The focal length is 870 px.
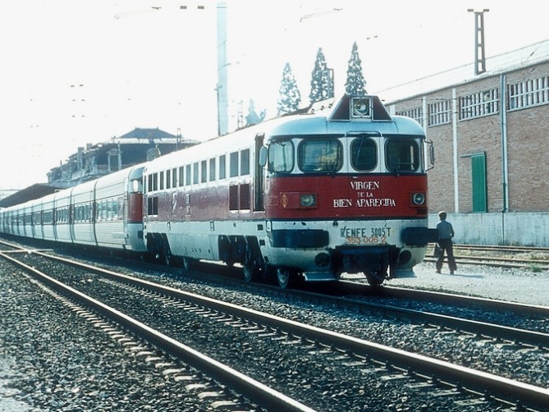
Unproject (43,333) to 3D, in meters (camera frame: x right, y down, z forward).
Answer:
(-2.99, 1.65, 11.21)

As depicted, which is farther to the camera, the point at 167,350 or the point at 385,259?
the point at 385,259

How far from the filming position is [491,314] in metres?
11.4

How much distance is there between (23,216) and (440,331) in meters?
55.2

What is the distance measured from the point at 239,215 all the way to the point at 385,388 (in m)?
9.42

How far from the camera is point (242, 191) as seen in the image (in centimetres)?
1602

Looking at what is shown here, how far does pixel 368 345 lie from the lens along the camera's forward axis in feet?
27.5

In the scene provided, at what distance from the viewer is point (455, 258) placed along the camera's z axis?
2570 centimetres

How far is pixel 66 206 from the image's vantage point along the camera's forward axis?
40598 mm

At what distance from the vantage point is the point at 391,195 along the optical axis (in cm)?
1430

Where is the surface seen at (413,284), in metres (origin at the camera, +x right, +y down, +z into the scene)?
(2.75, 1.55, 17.17)

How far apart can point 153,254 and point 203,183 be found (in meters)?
8.38

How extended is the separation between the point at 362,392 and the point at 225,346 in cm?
288

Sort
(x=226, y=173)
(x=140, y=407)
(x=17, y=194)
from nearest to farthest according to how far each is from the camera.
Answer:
(x=140, y=407) < (x=226, y=173) < (x=17, y=194)

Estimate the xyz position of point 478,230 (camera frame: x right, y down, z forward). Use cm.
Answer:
(897, 106, 3806)

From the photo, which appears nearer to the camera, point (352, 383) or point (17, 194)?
point (352, 383)

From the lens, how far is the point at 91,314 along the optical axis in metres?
13.0

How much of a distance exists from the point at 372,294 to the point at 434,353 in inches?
243

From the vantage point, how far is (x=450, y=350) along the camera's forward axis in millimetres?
8671

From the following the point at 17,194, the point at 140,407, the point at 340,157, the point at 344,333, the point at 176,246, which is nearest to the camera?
the point at 140,407

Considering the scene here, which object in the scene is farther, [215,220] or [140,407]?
[215,220]

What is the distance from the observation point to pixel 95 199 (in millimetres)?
33628

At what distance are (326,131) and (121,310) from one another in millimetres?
4394
